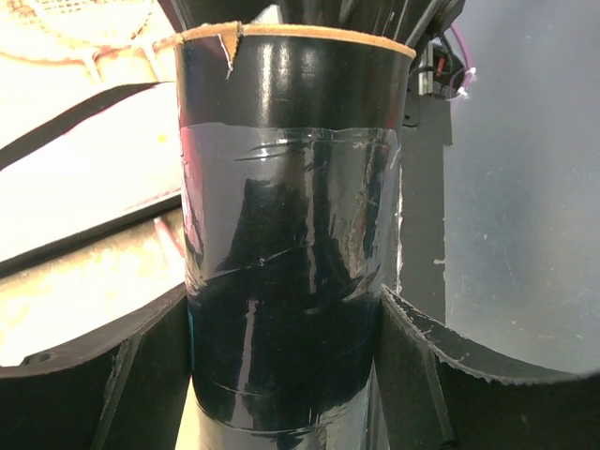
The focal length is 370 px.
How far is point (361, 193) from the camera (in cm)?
9.3
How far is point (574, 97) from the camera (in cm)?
48.3
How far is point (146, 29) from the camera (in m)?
0.42
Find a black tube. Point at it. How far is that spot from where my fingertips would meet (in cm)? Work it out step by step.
Where the fingertips would meet: at (285, 288), depth ≈ 14.8 cm
Black tube: at (291, 116), depth ≈ 8.1 cm
Forward = object depth - fingertip depth = 8.1 - 14.8 = -6.7 cm
Right of the fingertips ≈ 0.5 cm
Down from the fingertips ≈ -4.9 cm
Straight-line distance = √(forward² + right² + down²) = √((-6.7)² + 0.5² + (-4.9)²) = 8.3 cm
